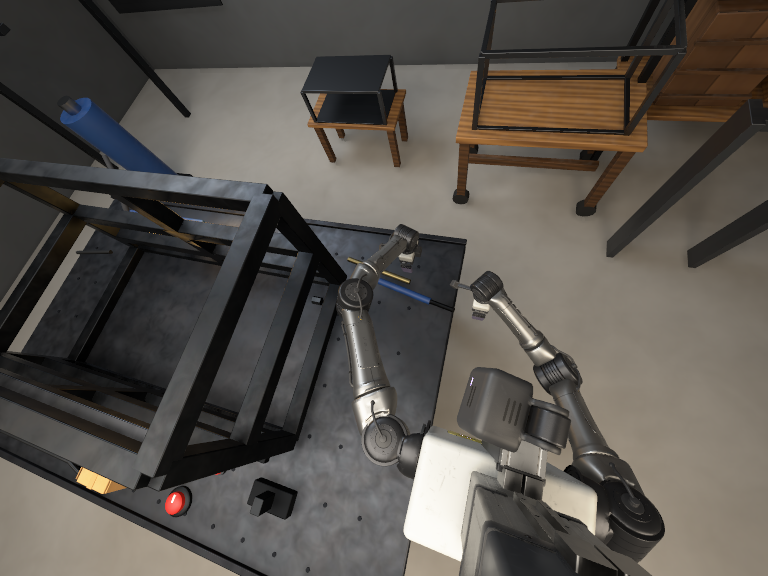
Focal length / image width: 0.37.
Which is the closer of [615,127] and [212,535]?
[212,535]

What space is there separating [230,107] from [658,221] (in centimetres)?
403.0

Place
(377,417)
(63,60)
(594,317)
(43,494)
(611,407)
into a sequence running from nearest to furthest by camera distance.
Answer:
(377,417) → (611,407) → (594,317) → (43,494) → (63,60)

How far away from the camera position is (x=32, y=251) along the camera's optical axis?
3.085m

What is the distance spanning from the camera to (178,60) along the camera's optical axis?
3664 millimetres

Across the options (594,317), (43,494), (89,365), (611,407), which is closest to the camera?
(89,365)

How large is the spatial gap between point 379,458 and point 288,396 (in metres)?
0.701

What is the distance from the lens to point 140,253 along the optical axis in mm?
1635

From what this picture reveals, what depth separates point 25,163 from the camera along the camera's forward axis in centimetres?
104.1

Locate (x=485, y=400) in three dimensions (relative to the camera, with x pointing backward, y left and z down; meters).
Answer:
(-0.379, -0.126, 0.140)

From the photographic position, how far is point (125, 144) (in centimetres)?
245.7

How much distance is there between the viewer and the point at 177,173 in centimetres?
304.7

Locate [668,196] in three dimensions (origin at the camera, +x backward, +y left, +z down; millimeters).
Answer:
(-1465, -1365, -439)

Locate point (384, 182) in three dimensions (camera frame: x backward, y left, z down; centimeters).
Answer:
(-258.1, -0.4, -89.2)

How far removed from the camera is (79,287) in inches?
65.06

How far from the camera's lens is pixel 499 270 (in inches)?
83.84

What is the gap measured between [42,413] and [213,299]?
45.3 cm

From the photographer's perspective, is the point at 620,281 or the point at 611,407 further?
the point at 620,281

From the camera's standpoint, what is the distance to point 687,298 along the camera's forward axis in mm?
1852

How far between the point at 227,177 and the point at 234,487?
8.962 ft

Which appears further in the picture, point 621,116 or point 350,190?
point 350,190

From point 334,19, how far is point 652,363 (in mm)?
3686

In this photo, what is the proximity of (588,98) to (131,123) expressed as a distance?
4568 mm
